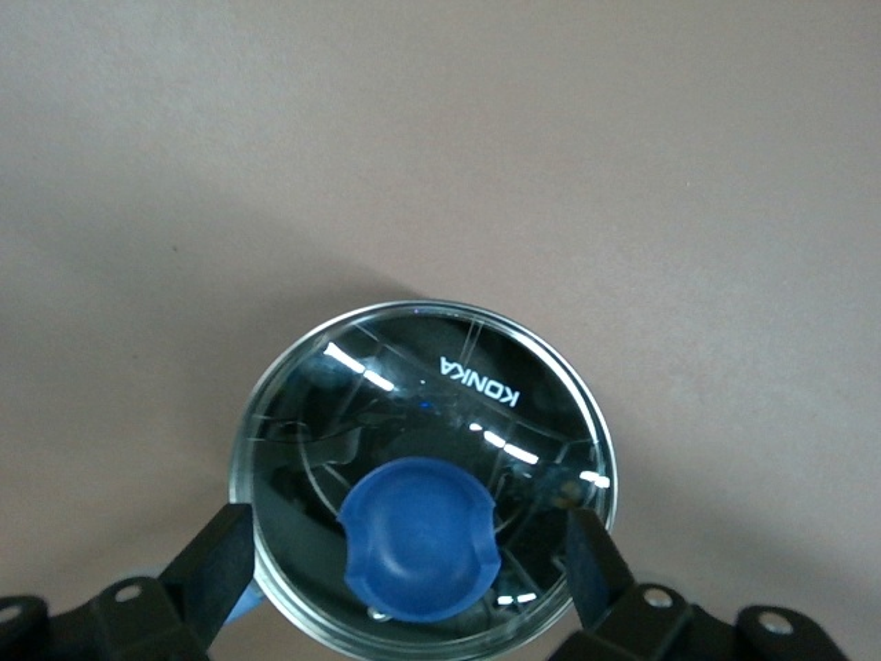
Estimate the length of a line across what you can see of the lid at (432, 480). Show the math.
Physical size: about 16.9 cm
Edge pixels: (230, 480), (616, 480)
Size in the image = 616 - 230 = 386 px
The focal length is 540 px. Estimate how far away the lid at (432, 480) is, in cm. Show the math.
Distance = focal length * physical size / size in the image = 540 * 16.9 / 386 = 23.6 cm
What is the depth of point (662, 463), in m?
0.323
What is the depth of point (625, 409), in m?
0.319
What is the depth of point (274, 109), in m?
0.297
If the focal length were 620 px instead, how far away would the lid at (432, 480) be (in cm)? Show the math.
Distance = focal length * physical size / size in the image = 620 * 16.9 / 386 = 27.1 cm
